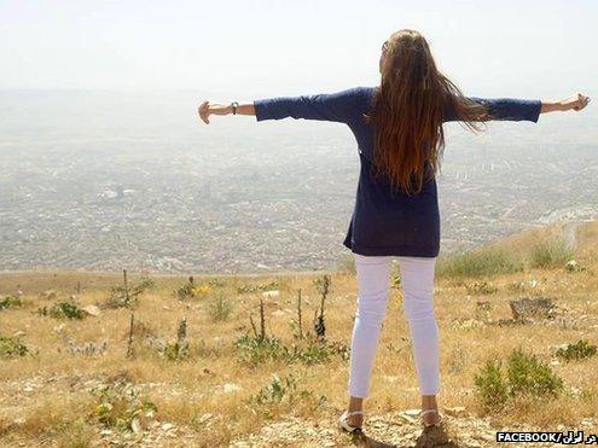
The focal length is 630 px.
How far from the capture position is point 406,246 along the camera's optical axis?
3.03 metres

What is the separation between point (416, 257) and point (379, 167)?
48 centimetres

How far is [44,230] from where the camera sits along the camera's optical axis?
262ft

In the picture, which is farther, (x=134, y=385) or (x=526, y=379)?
(x=134, y=385)

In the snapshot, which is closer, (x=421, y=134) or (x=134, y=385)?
(x=421, y=134)

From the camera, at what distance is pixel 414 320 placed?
3193 mm

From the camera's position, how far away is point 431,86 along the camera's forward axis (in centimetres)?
299

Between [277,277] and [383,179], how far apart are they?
15.7 m

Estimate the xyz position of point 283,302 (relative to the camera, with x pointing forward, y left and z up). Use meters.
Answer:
(12.26, 0.30, -1.52)

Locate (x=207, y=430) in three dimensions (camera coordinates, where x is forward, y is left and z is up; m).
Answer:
(3.83, 0.55, -1.24)

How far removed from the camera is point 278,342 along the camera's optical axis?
6580mm

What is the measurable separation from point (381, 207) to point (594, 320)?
6.86 metres

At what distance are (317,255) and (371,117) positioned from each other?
50996 mm

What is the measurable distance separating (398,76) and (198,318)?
8.81 meters

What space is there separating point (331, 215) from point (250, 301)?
220 ft

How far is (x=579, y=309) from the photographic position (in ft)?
31.2

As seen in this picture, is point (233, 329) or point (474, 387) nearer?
point (474, 387)

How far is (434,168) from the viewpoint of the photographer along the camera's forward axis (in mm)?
3087

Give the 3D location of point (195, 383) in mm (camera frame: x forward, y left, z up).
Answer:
(5572, 909, -1397)

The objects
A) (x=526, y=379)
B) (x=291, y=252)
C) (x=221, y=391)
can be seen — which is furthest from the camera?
(x=291, y=252)

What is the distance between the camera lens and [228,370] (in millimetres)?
6034

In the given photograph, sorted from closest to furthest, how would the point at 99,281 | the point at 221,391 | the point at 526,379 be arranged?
the point at 526,379 → the point at 221,391 → the point at 99,281

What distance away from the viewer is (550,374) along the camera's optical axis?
162 inches
